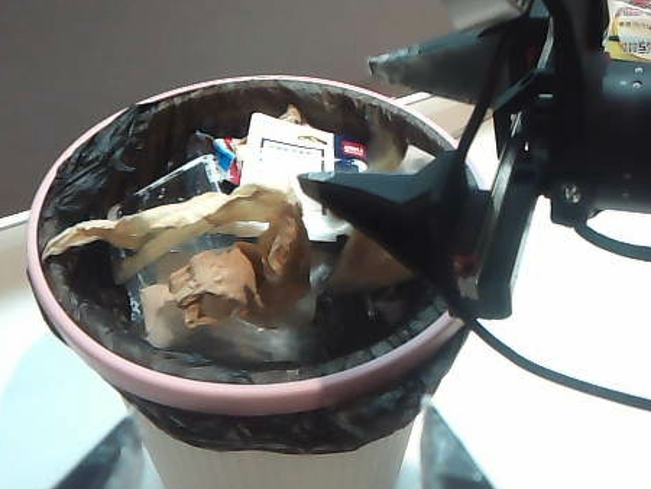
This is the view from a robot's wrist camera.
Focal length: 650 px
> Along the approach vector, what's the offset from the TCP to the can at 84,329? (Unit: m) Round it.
0.16 metres
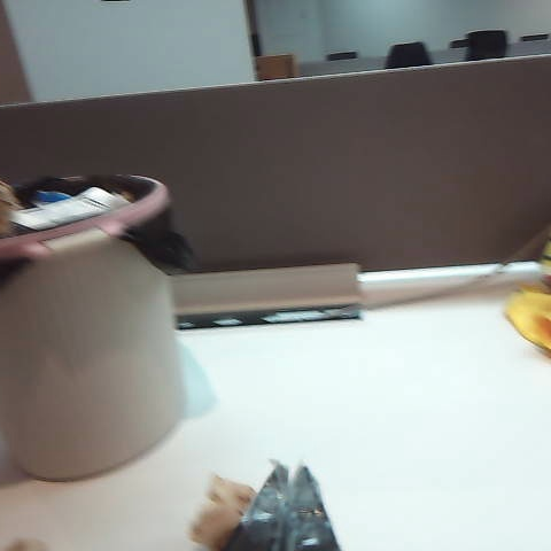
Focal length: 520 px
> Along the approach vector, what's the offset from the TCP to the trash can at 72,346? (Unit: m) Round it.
0.30 metres
